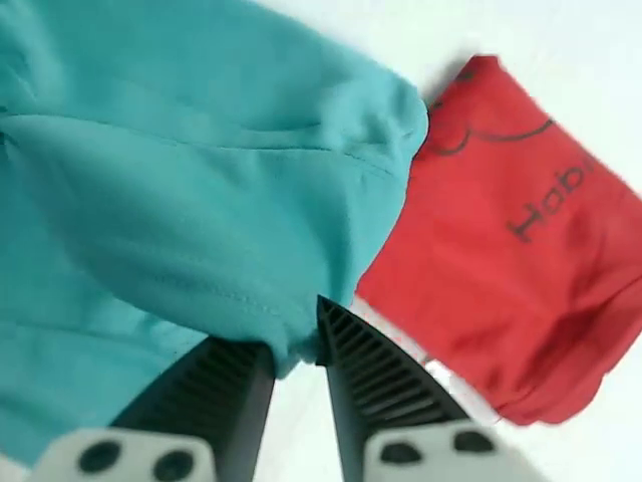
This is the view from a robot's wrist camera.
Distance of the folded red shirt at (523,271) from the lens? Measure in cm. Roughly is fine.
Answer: roughly 24 cm
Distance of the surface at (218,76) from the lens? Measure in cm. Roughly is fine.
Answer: roughly 19 cm
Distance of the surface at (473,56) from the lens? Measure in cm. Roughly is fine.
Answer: roughly 23 cm
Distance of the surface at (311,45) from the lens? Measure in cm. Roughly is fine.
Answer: roughly 20 cm
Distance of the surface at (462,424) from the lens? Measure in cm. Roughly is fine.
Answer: roughly 8 cm
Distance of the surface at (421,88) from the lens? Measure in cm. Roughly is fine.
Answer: roughly 24 cm
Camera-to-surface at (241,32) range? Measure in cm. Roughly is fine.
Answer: roughly 19 cm
